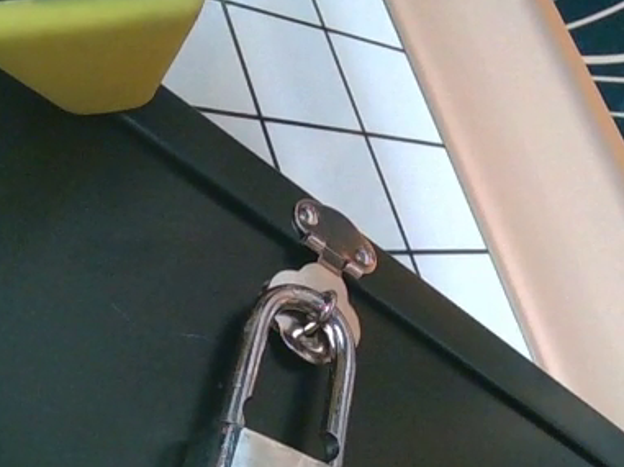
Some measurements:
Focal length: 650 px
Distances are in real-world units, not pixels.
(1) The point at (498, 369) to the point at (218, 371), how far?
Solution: 7.9 centimetres
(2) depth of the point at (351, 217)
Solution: 44.9 centimetres
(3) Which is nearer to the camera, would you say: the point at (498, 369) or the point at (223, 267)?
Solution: The point at (223, 267)
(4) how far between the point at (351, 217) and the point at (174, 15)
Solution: 36.3 centimetres
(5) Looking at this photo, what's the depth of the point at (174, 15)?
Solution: 9.0 centimetres
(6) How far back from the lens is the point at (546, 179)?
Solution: 54.6 centimetres
